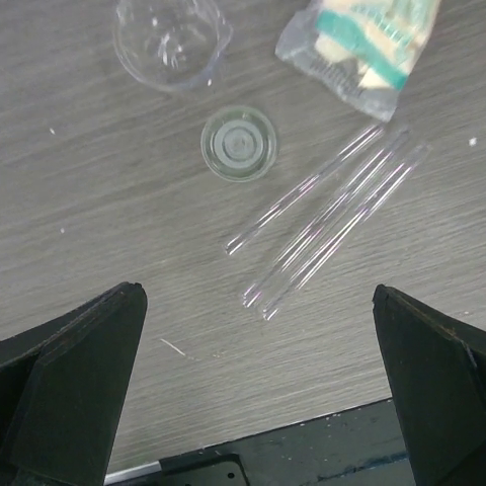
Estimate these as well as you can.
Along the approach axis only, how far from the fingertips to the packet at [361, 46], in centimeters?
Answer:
17.5 cm.
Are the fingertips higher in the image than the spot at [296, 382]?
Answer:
Yes.
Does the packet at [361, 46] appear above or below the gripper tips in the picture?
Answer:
Above.
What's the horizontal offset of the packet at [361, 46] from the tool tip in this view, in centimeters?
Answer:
Right 6.5 cm.
